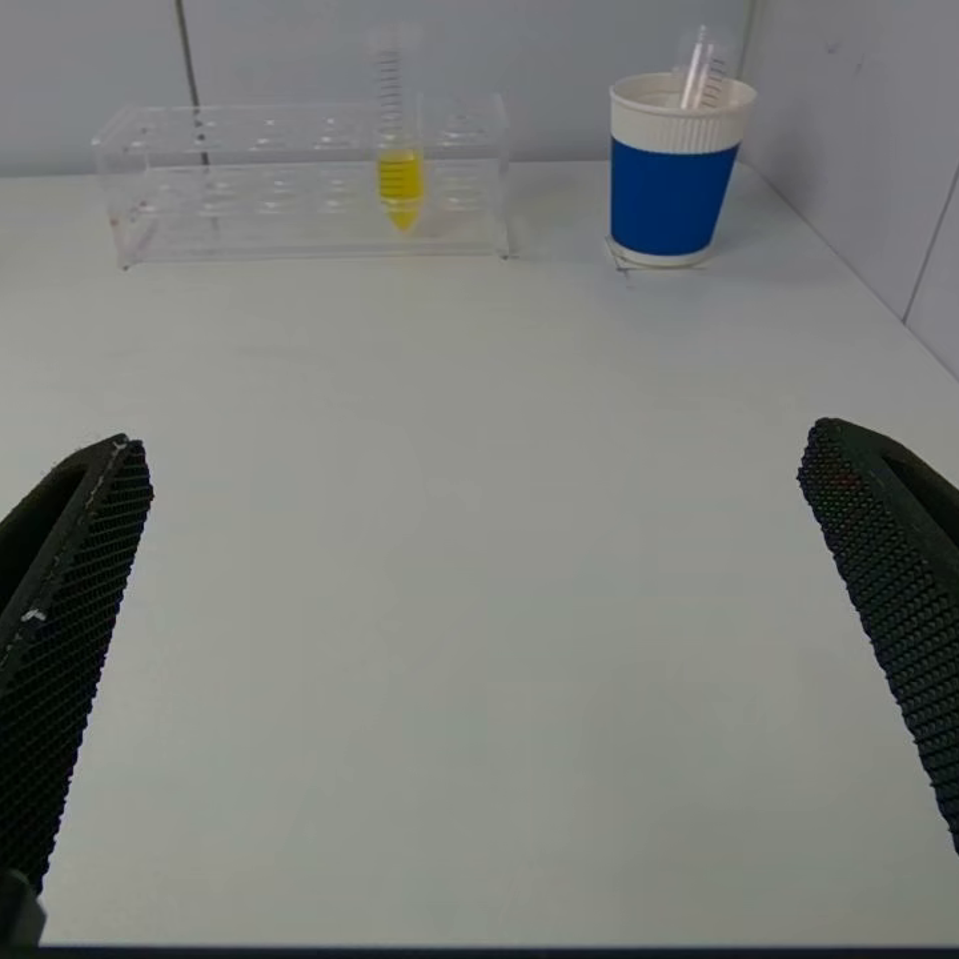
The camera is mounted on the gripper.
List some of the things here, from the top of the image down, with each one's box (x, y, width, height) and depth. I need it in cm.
- clear plastic tube: [369, 24, 57, 209], 50.3 cm
- clear plastic tube: [674, 25, 59, 84], 48.3 cm
- blue paper cup: [610, 73, 147, 193], 45.9 cm
- clear test tube rack: [95, 95, 415, 173], 61.6 cm

